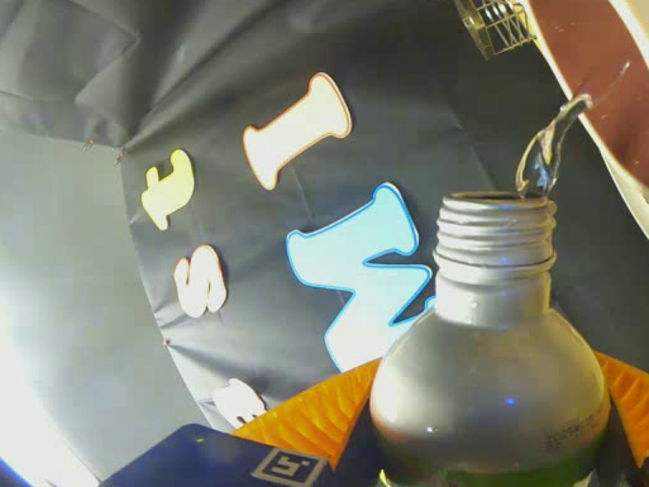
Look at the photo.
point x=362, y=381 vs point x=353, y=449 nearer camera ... point x=353, y=449
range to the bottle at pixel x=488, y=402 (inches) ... 3
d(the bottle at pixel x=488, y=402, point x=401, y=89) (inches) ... 28
